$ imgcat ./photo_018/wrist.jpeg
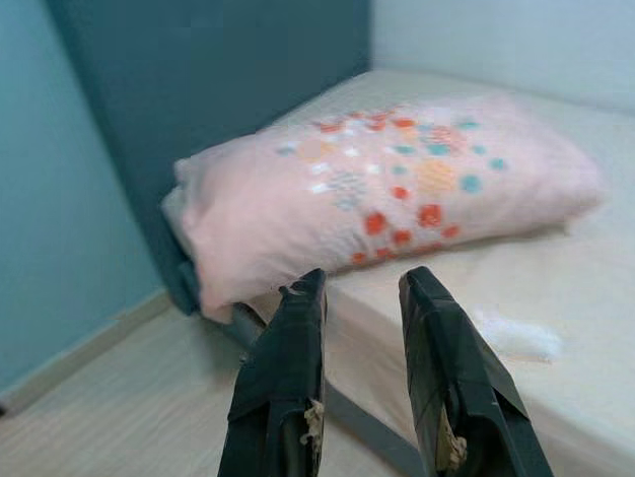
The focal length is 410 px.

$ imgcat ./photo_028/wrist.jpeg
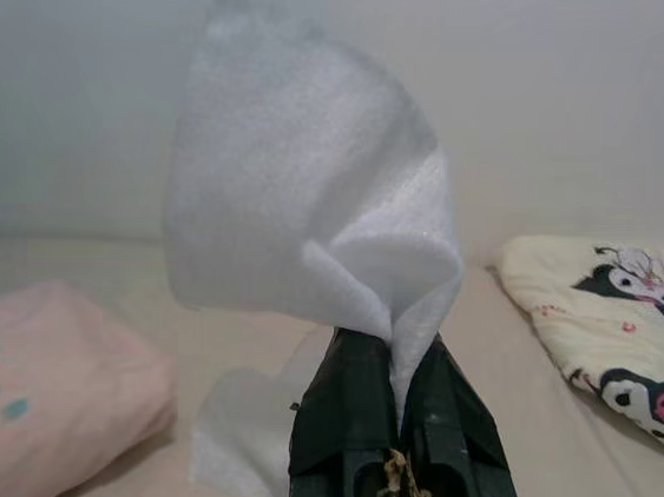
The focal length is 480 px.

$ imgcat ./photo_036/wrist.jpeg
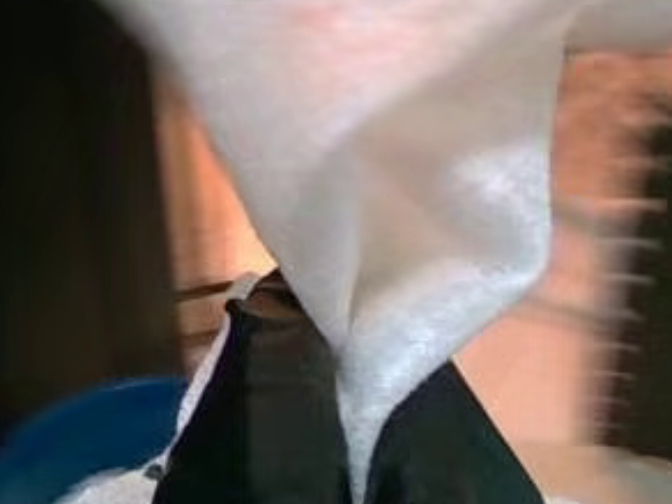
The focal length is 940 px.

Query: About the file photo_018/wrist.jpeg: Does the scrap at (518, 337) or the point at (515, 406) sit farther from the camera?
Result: The scrap at (518, 337)
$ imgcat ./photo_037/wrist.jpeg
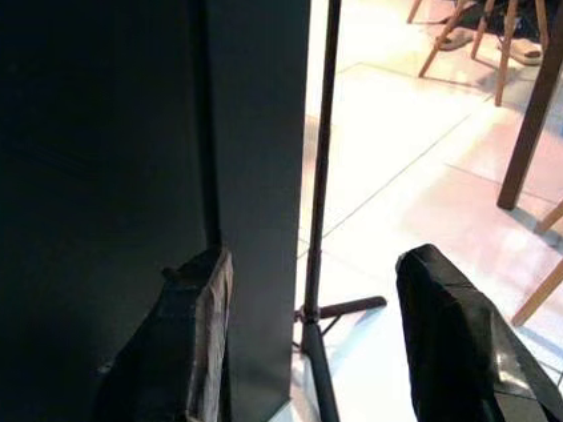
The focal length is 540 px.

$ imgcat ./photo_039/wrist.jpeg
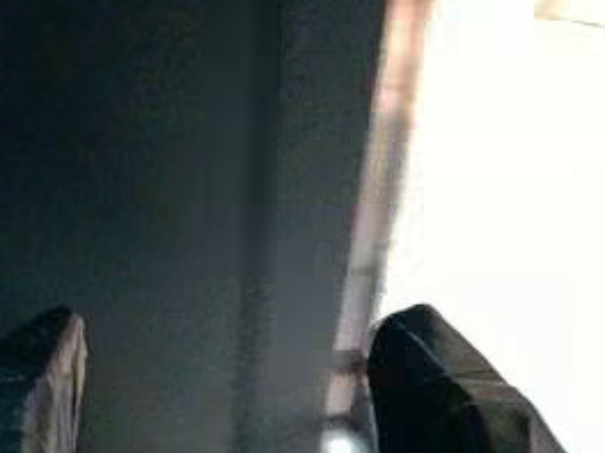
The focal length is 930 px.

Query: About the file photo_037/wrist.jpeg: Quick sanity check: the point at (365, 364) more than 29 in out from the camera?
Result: Yes
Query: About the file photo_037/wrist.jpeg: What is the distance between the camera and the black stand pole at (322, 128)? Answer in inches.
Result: 28.7 in
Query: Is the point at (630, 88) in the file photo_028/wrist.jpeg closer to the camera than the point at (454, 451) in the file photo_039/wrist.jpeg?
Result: No
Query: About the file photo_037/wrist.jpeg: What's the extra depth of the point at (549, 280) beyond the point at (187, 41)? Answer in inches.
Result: 22.1 in
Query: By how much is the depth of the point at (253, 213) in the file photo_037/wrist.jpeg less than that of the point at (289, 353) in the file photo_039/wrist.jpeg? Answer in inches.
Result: 7.8 in
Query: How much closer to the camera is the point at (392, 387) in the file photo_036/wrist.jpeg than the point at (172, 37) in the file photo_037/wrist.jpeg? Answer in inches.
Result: 13.3 in
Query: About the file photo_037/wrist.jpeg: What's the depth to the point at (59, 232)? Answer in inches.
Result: 15.4 in
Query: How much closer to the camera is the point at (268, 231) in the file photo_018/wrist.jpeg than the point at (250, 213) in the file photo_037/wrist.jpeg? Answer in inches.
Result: 3.1 in
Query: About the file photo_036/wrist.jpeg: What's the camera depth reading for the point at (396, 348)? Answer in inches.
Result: 2.9 in
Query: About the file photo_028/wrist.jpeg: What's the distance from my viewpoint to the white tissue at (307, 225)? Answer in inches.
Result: 3.3 in
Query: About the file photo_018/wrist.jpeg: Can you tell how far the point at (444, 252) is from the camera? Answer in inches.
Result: 24.3 in
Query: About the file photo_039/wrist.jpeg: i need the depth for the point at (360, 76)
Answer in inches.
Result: 27.9 in
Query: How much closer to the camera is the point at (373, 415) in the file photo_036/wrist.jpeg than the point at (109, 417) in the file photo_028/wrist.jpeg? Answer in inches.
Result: 16.6 in
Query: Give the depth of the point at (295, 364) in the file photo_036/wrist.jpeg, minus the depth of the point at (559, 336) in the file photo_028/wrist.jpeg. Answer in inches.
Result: -26.5 in
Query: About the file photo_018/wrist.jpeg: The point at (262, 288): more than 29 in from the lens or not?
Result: No
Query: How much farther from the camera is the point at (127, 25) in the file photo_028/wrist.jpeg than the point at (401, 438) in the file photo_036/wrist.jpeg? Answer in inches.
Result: 32.1 in
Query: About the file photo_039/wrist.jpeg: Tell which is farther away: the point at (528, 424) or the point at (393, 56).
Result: The point at (393, 56)
